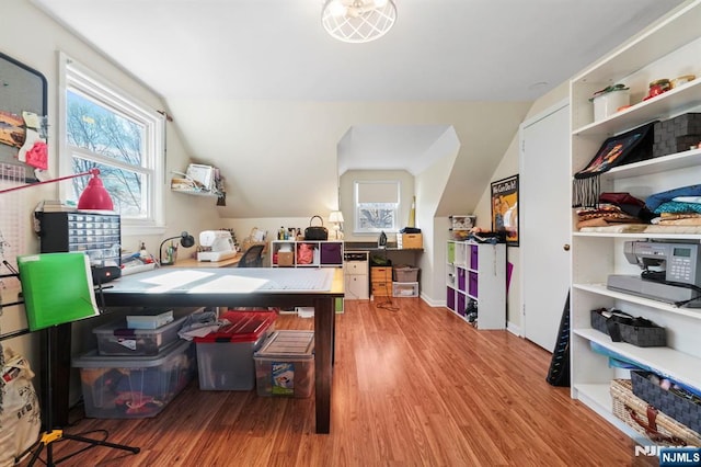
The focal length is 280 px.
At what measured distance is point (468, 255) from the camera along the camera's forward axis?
348 cm

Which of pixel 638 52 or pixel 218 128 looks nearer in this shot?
pixel 638 52

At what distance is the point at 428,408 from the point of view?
1.74 metres

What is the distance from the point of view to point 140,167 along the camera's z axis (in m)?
2.53

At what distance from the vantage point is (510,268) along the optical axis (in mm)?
3139

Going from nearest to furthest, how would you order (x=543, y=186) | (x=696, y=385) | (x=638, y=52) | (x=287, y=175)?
(x=696, y=385)
(x=638, y=52)
(x=543, y=186)
(x=287, y=175)

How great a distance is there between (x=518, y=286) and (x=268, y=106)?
3.20 metres

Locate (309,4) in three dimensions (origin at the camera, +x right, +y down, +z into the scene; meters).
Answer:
(-0.23, -1.25, 1.55)

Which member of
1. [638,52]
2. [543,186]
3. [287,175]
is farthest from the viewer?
[287,175]

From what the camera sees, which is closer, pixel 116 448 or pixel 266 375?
pixel 116 448

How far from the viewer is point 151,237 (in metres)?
2.56

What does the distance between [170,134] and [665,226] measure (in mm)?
3862

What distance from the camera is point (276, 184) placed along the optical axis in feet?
12.3

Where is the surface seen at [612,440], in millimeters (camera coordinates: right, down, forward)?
(1367, 1076, 1477)

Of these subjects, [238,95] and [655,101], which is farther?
[238,95]

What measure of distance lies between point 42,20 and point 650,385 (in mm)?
3766

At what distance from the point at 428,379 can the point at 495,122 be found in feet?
8.43

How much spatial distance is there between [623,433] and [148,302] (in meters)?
2.63

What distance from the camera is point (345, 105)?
9.43 ft

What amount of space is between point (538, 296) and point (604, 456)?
1508 mm

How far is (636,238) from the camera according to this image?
1667 millimetres

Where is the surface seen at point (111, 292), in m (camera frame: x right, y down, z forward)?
(-1.25, 0.31, 1.48)

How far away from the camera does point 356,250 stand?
4.61m
